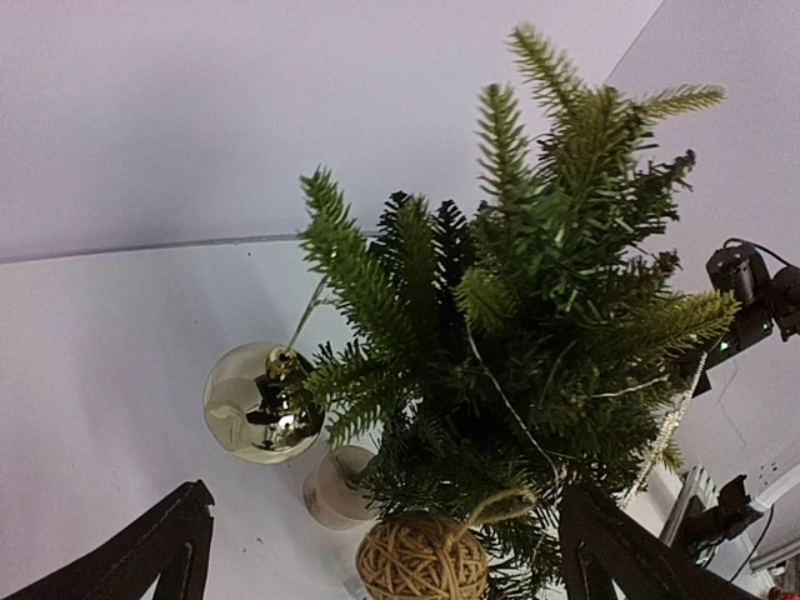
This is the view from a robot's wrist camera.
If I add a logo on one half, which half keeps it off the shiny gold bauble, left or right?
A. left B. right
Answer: B
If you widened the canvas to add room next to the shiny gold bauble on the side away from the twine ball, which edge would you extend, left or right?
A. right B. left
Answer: B
